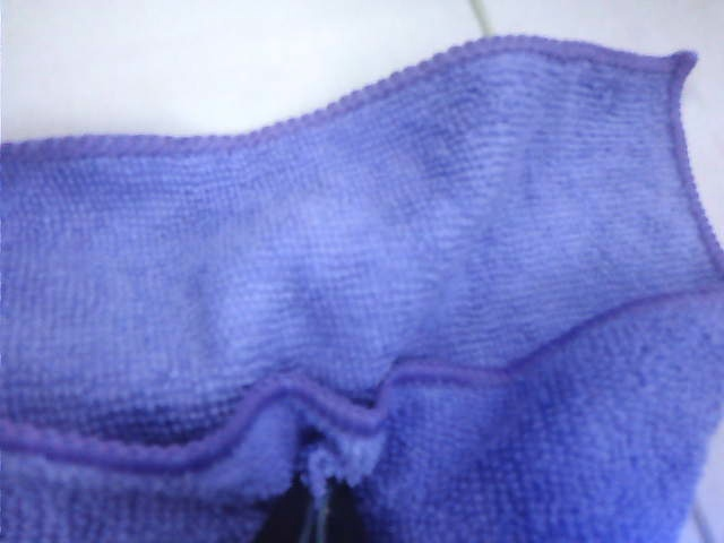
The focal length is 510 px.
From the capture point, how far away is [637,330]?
0.112 m

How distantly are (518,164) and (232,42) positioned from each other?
0.081 m

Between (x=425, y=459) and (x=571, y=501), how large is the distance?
26 millimetres

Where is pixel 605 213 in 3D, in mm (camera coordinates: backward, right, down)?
(-136, 62, -16)

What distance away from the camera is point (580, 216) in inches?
5.28

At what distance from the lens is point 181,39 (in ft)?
0.439

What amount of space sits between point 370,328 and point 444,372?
1.8 centimetres

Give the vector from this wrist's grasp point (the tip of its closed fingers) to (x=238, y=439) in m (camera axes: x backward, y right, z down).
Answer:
(0.004, -0.014, -0.008)

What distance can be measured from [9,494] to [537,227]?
0.391 ft

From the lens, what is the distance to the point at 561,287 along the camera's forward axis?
125 millimetres

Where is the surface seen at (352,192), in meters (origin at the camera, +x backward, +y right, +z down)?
(-0.118, -0.004, -0.018)

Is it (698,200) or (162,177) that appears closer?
(162,177)

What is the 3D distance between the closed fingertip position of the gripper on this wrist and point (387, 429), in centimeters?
1.5

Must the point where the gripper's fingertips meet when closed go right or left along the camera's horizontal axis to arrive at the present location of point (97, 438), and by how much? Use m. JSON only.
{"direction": "left", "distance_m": 0.039}

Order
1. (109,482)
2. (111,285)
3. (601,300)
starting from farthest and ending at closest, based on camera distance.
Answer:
(601,300)
(111,285)
(109,482)

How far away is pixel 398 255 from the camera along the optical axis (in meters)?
0.114

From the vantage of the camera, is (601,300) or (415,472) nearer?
(415,472)

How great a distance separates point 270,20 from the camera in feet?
0.457

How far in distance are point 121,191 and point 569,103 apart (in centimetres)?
11.3

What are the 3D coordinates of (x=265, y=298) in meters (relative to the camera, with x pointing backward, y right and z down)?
(-0.105, -0.022, 0.005)

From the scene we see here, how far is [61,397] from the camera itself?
0.093 metres

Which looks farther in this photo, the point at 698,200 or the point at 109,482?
the point at 698,200

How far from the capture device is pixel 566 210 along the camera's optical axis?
0.134 m

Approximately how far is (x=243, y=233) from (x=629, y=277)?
0.095m

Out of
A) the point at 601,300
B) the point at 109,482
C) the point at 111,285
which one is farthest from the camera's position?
the point at 601,300

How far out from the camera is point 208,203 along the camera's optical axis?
115mm
